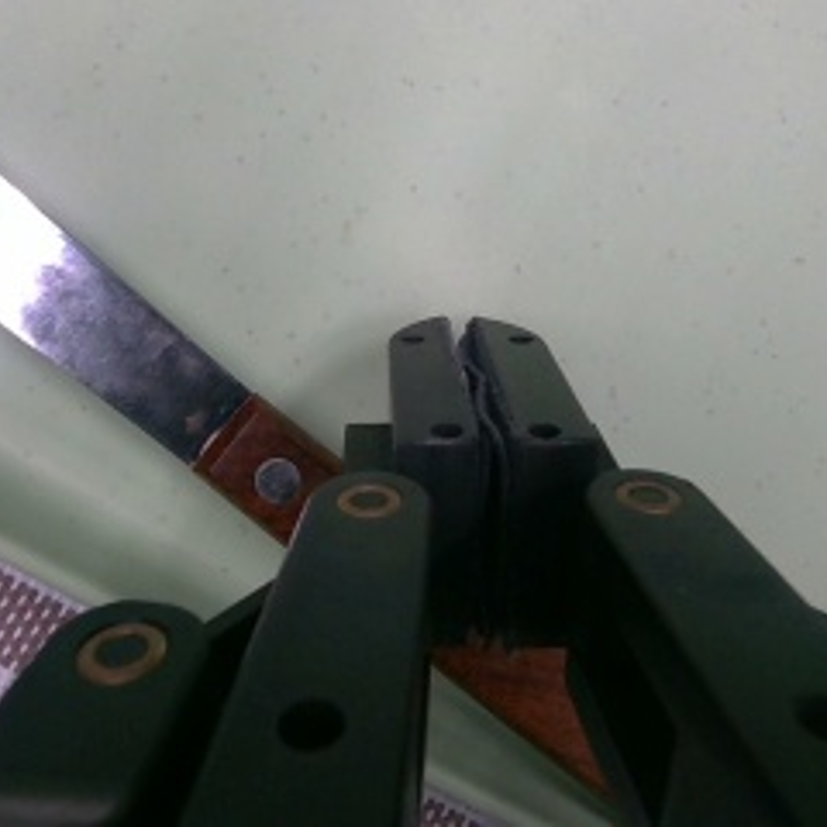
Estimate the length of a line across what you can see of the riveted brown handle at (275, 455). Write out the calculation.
True size ≈ 1.3 cm
Edge pixels: (238, 504), (298, 428)
Apparent size = sqrt((298 - 238)^2 + (504 - 428)^2) = 97 px
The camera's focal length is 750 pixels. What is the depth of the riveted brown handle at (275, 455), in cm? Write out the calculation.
Depth = focal length * true size / apparent size = 750 * 1.3 / 97 = 10.1 cm
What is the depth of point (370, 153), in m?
0.105
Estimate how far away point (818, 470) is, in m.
0.118
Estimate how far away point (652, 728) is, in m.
0.062
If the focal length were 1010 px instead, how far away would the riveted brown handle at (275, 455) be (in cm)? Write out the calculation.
Depth = focal length * true size / apparent size = 1010 * 1.3 / 97 = 13.5 cm
